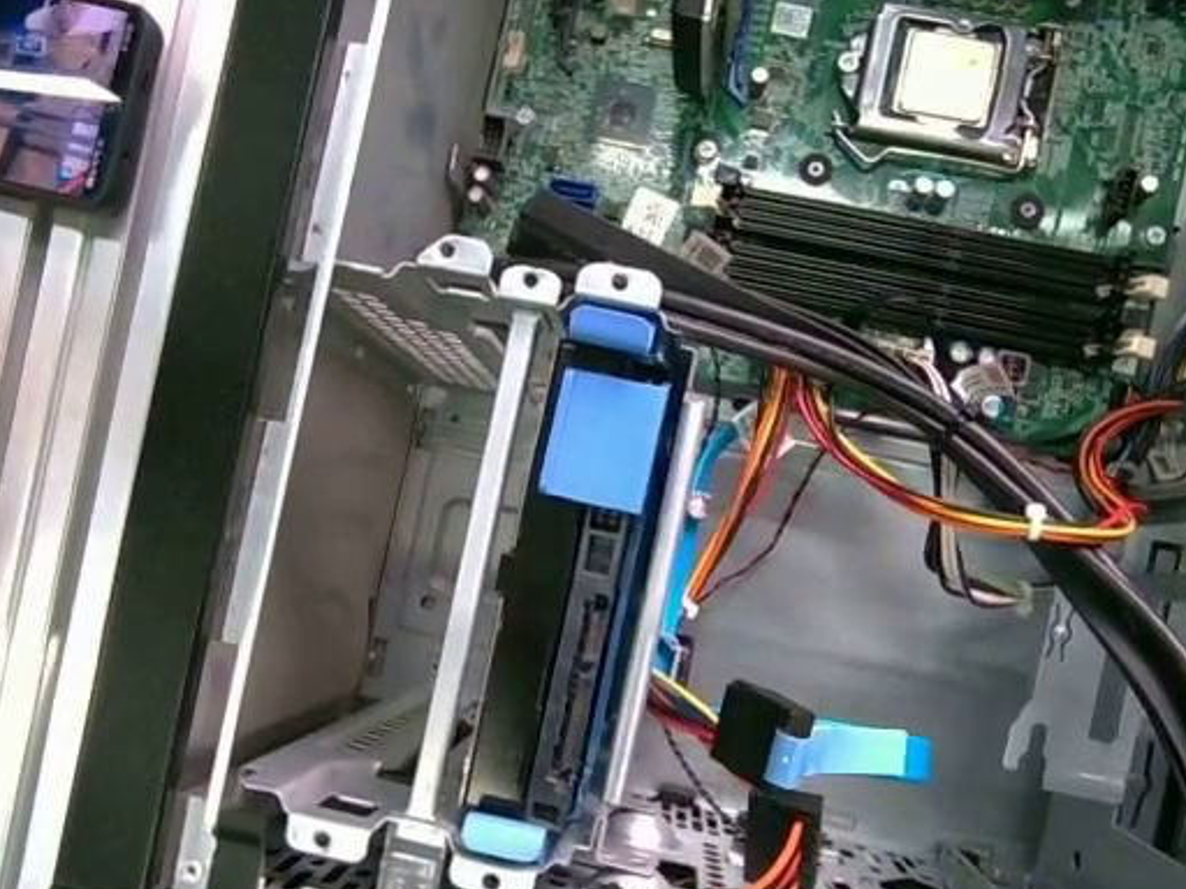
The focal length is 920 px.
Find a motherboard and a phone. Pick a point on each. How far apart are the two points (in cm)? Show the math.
Motherboard: pixel (950, 167), depth ≈ 31.7 cm
Phone: pixel (3, 93), depth ≈ 34.6 cm
Difference in the image plane ≈ 35.3 cm
Depth difference = 34.6 - 31.7 = 2.9 cm
Distance = sqrt(difference in the image plane^2 + depth difference^2) = sqrt(35.3^2 + 2.9^2) = 35.4 cm
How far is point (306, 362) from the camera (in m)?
0.179
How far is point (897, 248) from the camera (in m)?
0.316
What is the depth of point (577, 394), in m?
0.185
